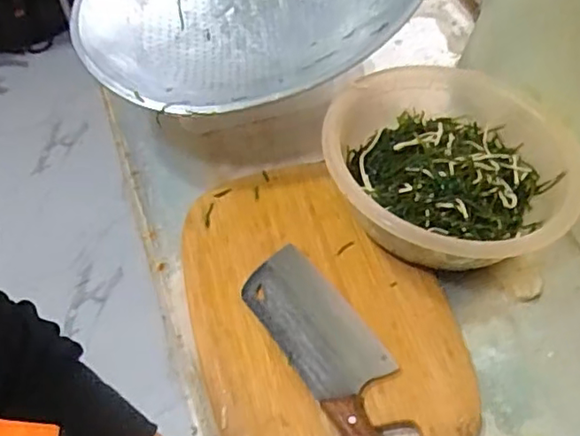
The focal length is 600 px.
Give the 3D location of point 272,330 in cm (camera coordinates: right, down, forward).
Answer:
(-1.6, 10.8, 56.6)

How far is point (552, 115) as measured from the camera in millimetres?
638

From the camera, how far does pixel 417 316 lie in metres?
0.570

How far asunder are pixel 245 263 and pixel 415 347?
0.191 m

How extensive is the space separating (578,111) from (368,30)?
250 mm

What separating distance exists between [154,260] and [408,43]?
1.540 feet

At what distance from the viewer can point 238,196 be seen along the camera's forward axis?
26.61 inches

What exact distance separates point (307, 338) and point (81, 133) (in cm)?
133.1

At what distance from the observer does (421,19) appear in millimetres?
879

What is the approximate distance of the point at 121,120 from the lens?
0.763m

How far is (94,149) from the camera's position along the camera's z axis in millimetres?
1673

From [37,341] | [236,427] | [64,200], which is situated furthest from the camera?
[64,200]

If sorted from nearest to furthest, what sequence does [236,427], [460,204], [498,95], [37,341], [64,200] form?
[37,341] → [236,427] → [460,204] → [498,95] → [64,200]

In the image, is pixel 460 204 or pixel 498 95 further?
pixel 498 95

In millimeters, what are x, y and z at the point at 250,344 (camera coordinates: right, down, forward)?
(-37, 120, 558)

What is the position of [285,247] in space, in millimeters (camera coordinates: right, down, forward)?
(-3, 32, 623)

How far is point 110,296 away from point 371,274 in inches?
40.87

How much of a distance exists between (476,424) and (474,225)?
197 mm

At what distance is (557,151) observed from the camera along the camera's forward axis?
0.628m

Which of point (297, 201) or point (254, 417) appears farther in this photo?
point (297, 201)

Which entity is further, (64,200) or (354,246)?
(64,200)

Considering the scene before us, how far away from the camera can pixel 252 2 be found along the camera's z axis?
32.07 inches

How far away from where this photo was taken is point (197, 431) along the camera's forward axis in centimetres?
52.4
